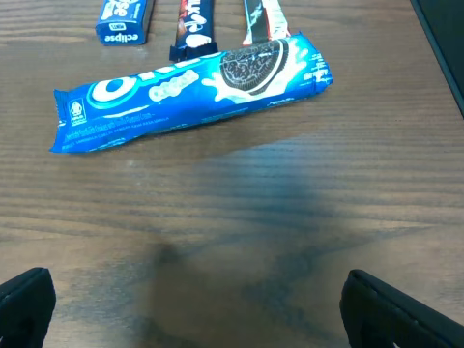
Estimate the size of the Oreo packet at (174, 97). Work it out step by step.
Physical size ≈ 17.0 cm
Edge pixels: (59, 124), (325, 62)
Size in the image = √((325 − 59)² + (124 − 62)²) = 273 px
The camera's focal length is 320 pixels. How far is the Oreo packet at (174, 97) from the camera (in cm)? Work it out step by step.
Distance from the camera = focal length × physical size ÷ size in the image = 320 × 17.0 ÷ 273 = 19.9 cm
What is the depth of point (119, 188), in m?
0.206
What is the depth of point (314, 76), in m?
0.199
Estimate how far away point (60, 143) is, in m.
0.195
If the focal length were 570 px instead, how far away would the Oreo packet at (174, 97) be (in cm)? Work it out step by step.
Distance from the camera = focal length × physical size ÷ size in the image = 570 × 17.0 ÷ 273 = 35.5 cm
